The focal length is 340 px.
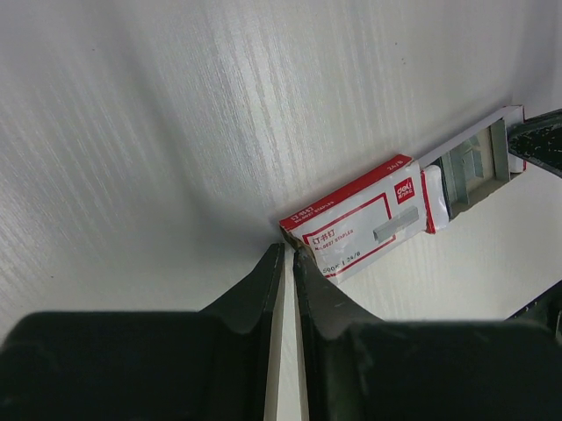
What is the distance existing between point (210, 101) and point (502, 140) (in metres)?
0.151

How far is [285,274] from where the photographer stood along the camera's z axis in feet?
0.519

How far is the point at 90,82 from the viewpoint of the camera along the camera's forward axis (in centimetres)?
10.0

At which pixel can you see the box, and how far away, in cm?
(364, 224), 15.1 cm

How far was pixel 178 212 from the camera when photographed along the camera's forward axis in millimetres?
125

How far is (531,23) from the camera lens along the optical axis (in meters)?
0.166

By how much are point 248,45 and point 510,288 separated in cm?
25.3

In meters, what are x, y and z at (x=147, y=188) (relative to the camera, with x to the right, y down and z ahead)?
(-0.047, -0.008, 0.117)

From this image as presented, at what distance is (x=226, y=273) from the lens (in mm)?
143

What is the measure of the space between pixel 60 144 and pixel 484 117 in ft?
0.617

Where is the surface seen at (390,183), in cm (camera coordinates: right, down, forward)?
(4.6, -1.2, 15.1)

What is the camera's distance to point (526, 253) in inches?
9.63

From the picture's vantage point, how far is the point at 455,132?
0.171 metres

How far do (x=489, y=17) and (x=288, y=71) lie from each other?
0.104 m

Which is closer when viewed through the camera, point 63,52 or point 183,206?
point 63,52

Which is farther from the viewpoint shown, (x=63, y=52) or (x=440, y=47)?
(x=440, y=47)

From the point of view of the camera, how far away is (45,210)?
0.349 ft
